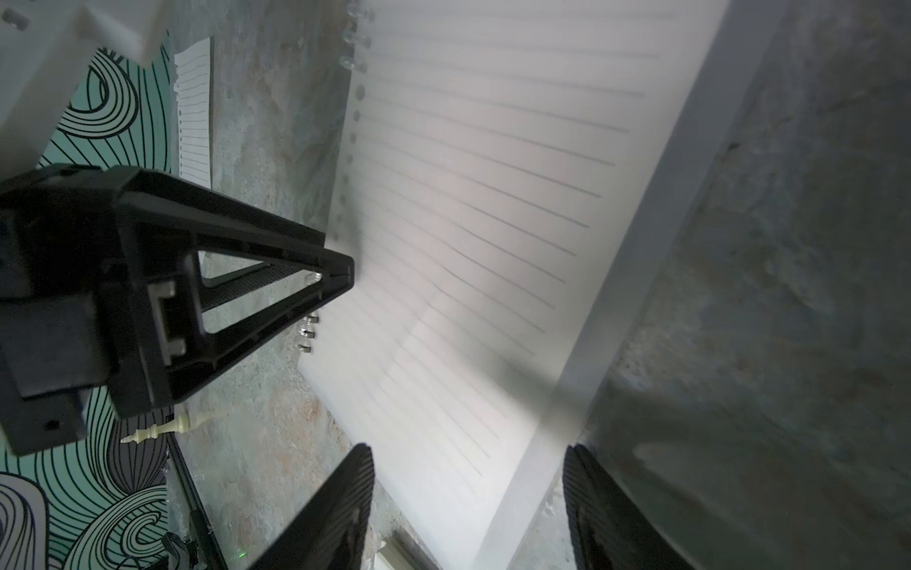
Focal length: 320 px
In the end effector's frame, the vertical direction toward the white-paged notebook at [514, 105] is up.
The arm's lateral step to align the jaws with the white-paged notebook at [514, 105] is 1.6 cm right.
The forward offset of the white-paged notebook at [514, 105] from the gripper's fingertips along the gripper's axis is 5.9 cm.
